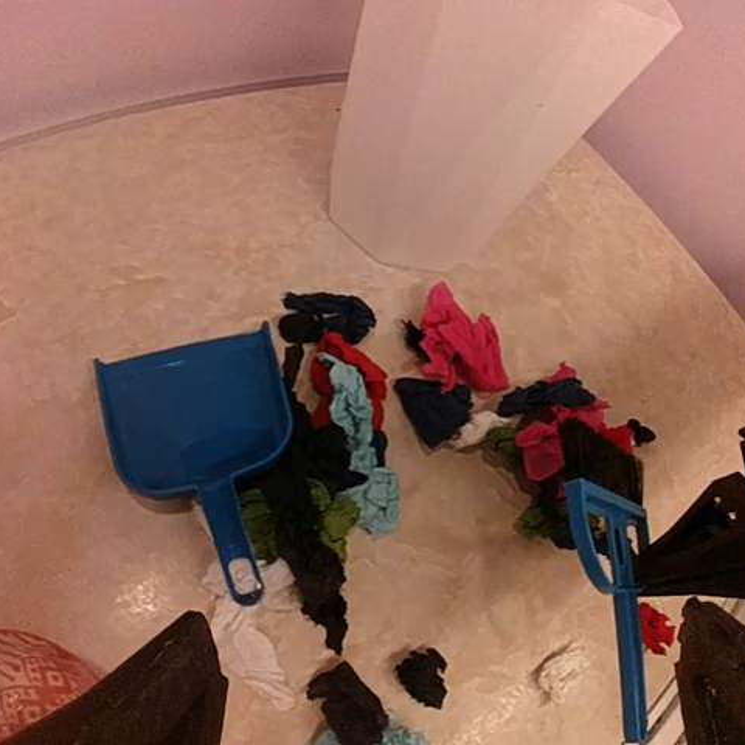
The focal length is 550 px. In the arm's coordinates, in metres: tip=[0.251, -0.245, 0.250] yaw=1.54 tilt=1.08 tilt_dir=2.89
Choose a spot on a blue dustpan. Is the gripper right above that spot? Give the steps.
Blue dustpan: pixel (194, 410)
Spot straight below the gripper: (294, 672)
Gap right in the picture ≈ -0.082 m
Gap up in the picture ≈ 0.157 m
Picture right, in the arm's axes = (cos(yaw), sin(yaw)) = (cos(1.54), sin(1.54)) = (0.031, 1.000)
Picture up, in the arm's axes = (-sin(yaw), cos(yaw)) = (-1.000, 0.031)
Move = gap right * picture right + gap up * picture up = -0.082 * (0.031, 1.000) + 0.157 * (-1.000, 0.031) = (-0.160, -0.077) m
New position = tip + move = (0.251, -0.245) + (-0.160, -0.077) = (0.091, -0.322) m
Distance to move = sqrt((-0.160)^2 + (-0.077)^2) = 0.178 m
Lined up (within 0.02 m)? 0.178 >= 0.02, so no
